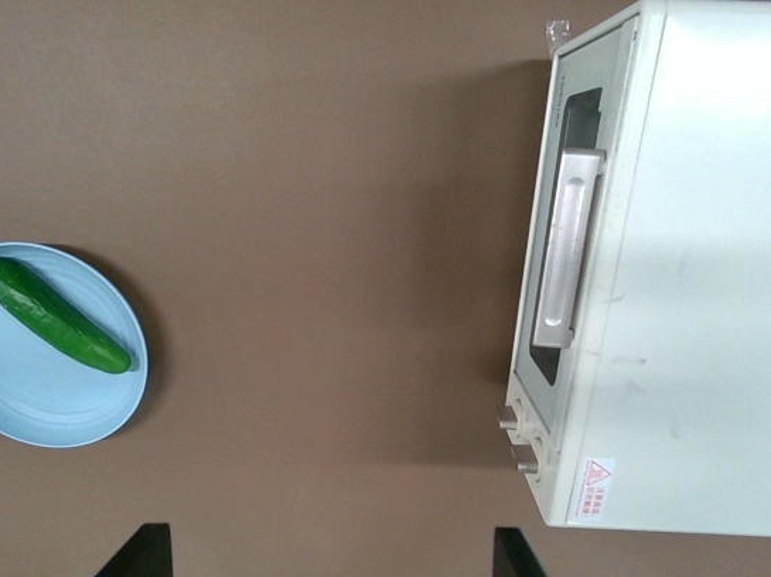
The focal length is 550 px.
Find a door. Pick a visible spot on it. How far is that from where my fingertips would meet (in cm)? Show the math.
Where the fingertips would meet: at (342, 527), depth ~ 15.5 cm
Door: at (543, 325), depth ~ 38.3 cm
Forward = object depth - fingertip depth = 38.3 - 15.5 = 22.8 cm
Right of the fingertips ~ 12.7 cm
Down from the fingertips ~ -6.3 cm
Total distance = sqrt(forward**2 + right**2 + down**2) = sqrt(22.8**2 + 12.7**2 + (-6.3)**2) = 26.8 cm
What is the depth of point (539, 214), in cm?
50.5
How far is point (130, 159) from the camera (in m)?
0.520
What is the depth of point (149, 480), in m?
0.642
